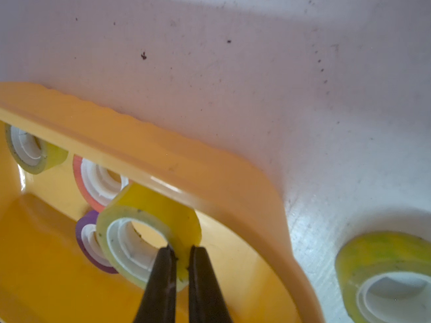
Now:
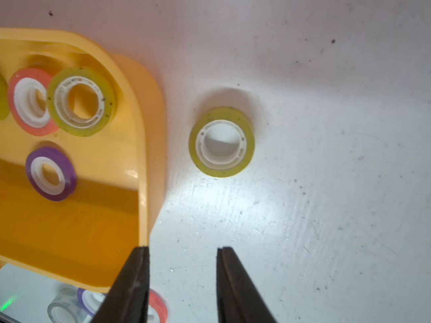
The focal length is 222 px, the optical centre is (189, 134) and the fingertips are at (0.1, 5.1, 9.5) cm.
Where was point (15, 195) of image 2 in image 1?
[58, 245]
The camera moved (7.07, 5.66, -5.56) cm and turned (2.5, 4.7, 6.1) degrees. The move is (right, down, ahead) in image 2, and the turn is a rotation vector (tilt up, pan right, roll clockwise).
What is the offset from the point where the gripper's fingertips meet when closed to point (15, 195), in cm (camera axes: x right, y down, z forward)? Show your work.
Same point in image 1: (58, 245)
Lens distortion: small
Corrected for the turn = (58, 245) rotated by (-2.5, -4.7, -6.1) degrees = (43, 279)
Shift in y = 279 - 195 = 84 px
Pixels from centre = 279 - 134 = 145 px
Depth = (focal length × move down - pixels from centre × move ahead) / shift = (222 × 5.66 - 145 × (-5.56)) / 84 = (1256.52 - (-806.2)) / 84 = 2062.72 / 84 = 24.6 cm
Right of the camera ≈ -19.3 cm
Down from the camera ≈ 6.4 cm
From the fingertips = (right, down, depth) - fingertips = (-19.3, 6.4, 24.6) - (0.1, 5.1, 9.5) = (-19.4, 1.3, 15.1) cm
Would the fingertips close on that exact spot? no
